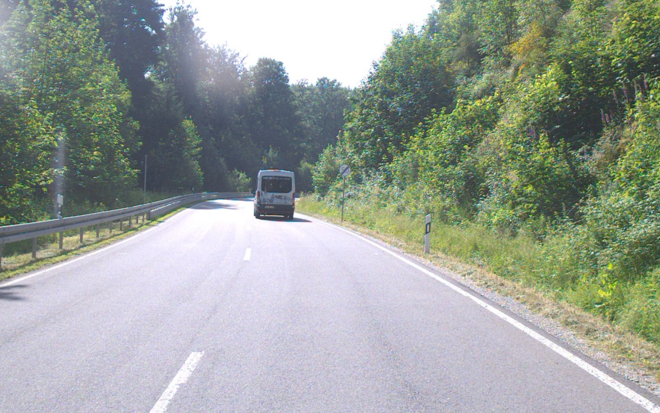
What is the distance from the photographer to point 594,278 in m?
12.0

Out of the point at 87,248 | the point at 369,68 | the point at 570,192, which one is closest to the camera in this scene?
the point at 87,248

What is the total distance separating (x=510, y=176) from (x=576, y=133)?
11.1 feet

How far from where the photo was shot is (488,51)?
43643 mm

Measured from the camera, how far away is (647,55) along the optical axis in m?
20.0

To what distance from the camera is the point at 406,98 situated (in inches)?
1866

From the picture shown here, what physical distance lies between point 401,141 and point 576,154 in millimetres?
27542

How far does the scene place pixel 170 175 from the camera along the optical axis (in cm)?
7575

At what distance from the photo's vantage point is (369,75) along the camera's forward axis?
169 feet

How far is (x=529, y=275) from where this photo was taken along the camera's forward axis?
46.9 ft

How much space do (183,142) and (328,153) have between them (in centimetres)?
2056

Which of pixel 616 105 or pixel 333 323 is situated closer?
pixel 333 323

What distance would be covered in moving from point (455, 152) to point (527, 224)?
11.1m

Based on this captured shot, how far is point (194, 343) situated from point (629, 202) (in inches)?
380

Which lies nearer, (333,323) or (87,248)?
(333,323)

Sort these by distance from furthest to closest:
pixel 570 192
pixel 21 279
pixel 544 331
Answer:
1. pixel 570 192
2. pixel 21 279
3. pixel 544 331

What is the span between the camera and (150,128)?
76.0 metres

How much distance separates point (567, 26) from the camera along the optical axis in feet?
93.1

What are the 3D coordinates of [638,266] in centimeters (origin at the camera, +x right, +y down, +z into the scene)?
(516, 95, 1188)

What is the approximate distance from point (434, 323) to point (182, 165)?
71.2 metres

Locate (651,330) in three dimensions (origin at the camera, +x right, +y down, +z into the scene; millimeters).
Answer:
(4254, 1554, 9397)

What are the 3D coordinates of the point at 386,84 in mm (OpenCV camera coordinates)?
(3731, -7624, 46438)
